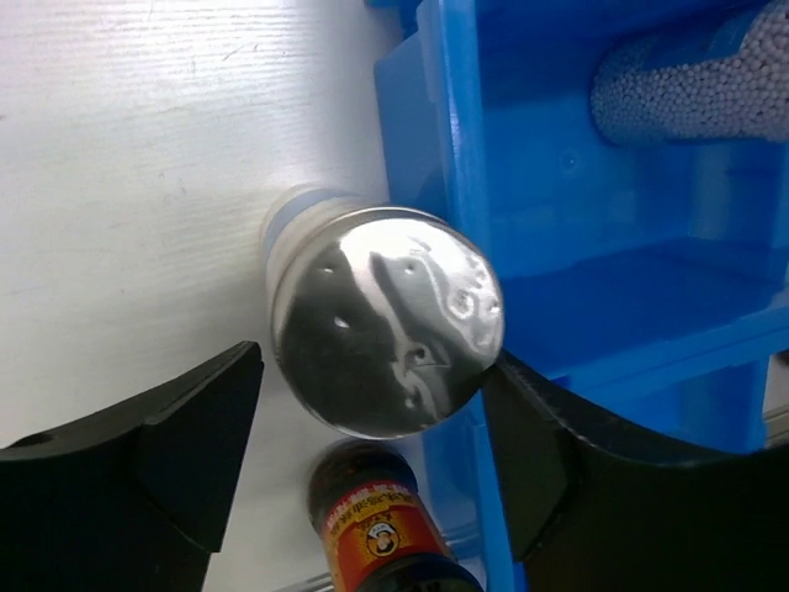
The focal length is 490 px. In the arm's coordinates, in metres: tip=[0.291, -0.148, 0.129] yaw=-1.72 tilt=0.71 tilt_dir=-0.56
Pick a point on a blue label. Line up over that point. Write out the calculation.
Blue label: at (705, 40)
Where the gripper would land: (367, 355)
Gap right in the image ≈ 0.169 m
Gap up in the image ≈ 0.111 m
Image right, in the arm's axes = (cos(yaw), sin(yaw)) = (cos(-1.72), sin(-1.72)) = (-0.149, -0.989)
Image up, in the arm's axes = (-sin(yaw), cos(yaw)) = (0.989, -0.149)
Move = gap right × image right + gap up × image up = 0.169 × (-0.149, -0.989) + 0.111 × (0.989, -0.149) = (0.085, -0.184) m
Goal = tip + move = (0.291, -0.148) + (0.085, -0.184) = (0.376, -0.332) m
Length of the move = √(0.085² + (-0.184)²) = 0.203 m
Lined up already (within 0.02 m)? 0.203 ≥ 0.02, so no
